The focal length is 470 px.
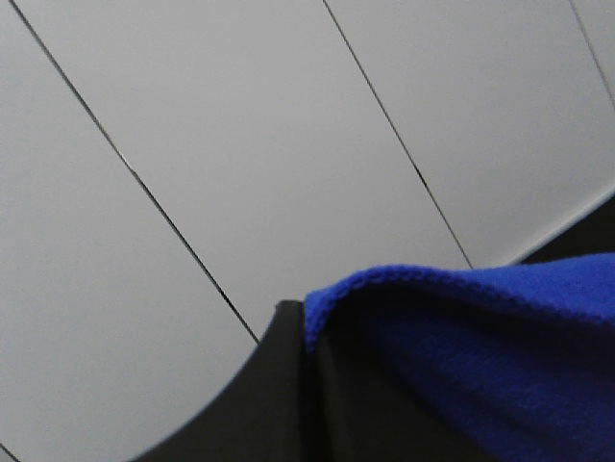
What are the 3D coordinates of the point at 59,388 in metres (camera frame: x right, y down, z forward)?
(-0.384, 0.278, 0.747)

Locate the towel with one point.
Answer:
(480, 347)

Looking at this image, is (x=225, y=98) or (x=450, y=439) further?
(x=225, y=98)

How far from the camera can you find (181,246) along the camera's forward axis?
0.762 metres

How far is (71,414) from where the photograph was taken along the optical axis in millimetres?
758

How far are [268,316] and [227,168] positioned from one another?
0.864ft

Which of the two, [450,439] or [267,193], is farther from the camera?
[267,193]

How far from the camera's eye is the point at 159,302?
76.6 centimetres

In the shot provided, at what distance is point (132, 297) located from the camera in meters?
0.753

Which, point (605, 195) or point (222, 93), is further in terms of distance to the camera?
point (605, 195)

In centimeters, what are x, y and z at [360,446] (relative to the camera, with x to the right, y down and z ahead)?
(0.7, 3.0, 6.1)

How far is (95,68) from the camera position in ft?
2.279

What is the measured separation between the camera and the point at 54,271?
71.6 centimetres

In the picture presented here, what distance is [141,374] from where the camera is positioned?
0.776 metres

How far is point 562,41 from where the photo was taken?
35.25 inches

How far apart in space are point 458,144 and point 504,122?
0.101 metres

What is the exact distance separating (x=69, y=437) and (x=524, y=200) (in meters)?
0.899

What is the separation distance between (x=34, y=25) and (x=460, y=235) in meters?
0.776
